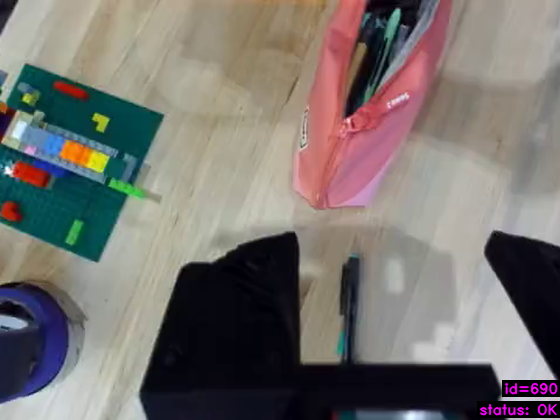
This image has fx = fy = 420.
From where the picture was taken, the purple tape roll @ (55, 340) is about 37.1 centimeters away.
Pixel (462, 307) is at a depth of 38.9 centimeters.
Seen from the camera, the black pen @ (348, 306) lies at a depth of 39.1 centimeters.
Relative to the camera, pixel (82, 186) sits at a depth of 43.2 centimeters.
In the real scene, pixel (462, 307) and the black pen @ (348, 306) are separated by 10.7 centimeters, point to point.
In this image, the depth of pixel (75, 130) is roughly 44.0 centimeters.
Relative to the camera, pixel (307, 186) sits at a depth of 38.4 centimeters.
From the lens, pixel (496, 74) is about 41.9 centimeters away.
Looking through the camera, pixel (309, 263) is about 40.6 centimeters away.
